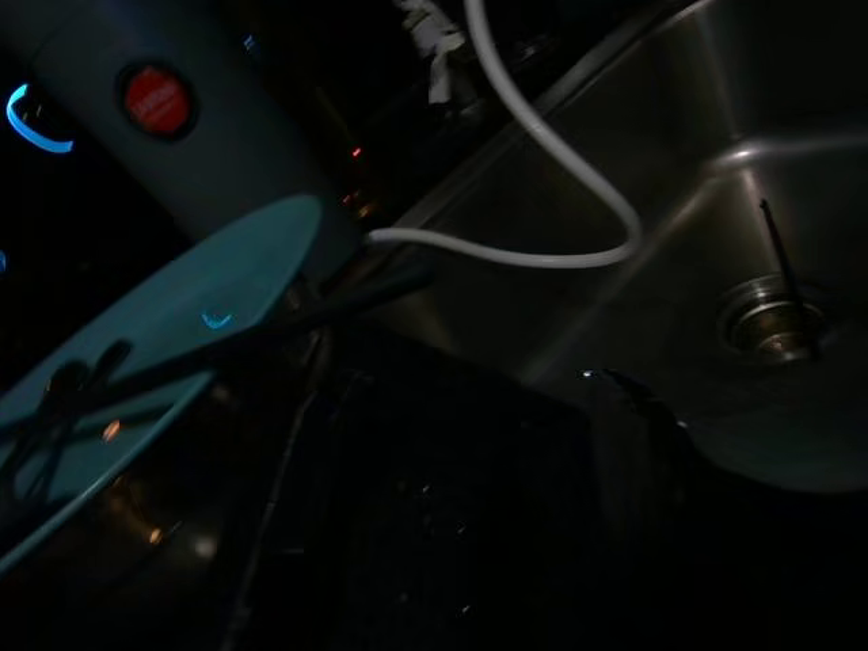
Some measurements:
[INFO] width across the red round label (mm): 36
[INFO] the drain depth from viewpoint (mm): 460
